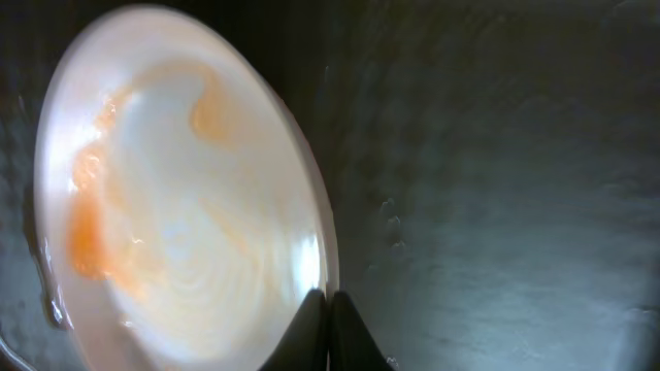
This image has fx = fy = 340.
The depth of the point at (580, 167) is 15.1cm.
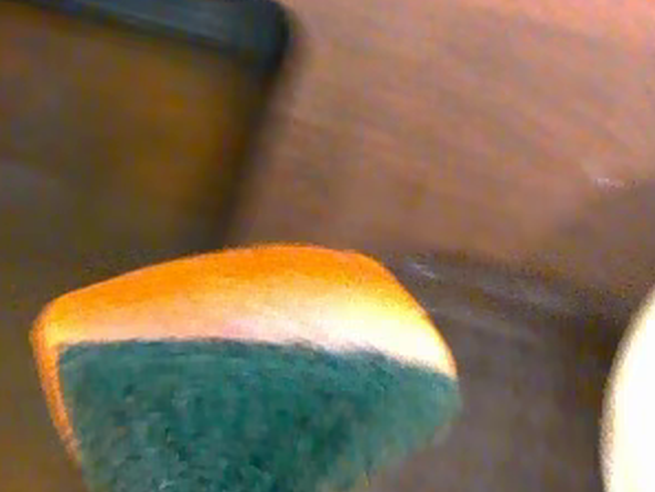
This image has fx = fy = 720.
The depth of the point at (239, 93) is 33.3cm.
